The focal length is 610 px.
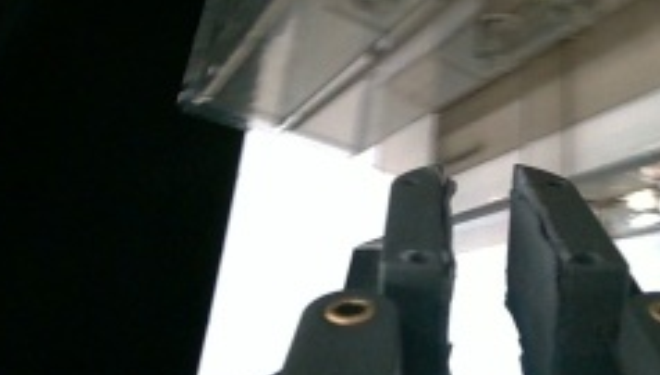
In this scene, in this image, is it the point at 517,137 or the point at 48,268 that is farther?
the point at 48,268

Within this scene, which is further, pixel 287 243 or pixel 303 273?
pixel 287 243

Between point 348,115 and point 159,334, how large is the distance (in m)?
0.94

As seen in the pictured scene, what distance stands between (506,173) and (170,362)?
3.146 ft

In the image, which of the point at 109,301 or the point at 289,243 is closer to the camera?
the point at 289,243

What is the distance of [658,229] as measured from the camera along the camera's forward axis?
5.61 inches

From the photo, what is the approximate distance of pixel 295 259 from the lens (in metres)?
0.38

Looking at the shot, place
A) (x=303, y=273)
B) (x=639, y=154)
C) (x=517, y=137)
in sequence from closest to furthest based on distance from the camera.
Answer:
(x=639, y=154) → (x=517, y=137) → (x=303, y=273)

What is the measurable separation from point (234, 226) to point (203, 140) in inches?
25.61

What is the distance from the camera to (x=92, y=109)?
1093 mm

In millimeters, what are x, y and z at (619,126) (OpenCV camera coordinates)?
(85, -18, 167)

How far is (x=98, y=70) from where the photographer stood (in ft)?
3.64

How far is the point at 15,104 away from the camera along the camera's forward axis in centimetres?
105.3

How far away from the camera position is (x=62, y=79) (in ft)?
3.56

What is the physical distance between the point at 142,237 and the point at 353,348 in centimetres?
106.9

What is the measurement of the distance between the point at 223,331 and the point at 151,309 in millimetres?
629

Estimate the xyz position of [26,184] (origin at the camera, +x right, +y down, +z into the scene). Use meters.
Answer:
(-0.475, -0.006, 1.030)

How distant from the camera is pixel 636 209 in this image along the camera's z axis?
15.1cm

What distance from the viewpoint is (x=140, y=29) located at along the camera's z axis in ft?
3.77

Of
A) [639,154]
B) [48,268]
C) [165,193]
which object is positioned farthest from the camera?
[165,193]

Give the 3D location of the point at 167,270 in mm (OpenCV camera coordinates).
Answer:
(-272, 142, 1087)

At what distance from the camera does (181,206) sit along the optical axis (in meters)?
1.12

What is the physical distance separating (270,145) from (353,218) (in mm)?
194
